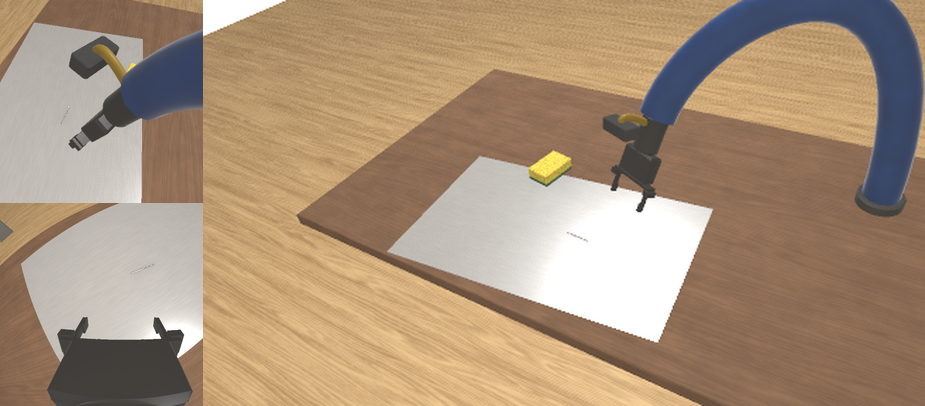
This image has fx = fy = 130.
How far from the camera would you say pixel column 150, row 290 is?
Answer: 8.6 inches
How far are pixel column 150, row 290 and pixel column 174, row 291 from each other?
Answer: 1.8 inches
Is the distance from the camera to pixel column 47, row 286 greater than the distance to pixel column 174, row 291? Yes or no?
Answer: Yes
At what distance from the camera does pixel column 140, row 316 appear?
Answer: 8.6 inches
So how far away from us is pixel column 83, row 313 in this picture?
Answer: 9.3 inches
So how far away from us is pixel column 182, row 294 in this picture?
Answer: 8.1 inches
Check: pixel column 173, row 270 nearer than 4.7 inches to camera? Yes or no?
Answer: No
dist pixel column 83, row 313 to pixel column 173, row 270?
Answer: 7.3 inches
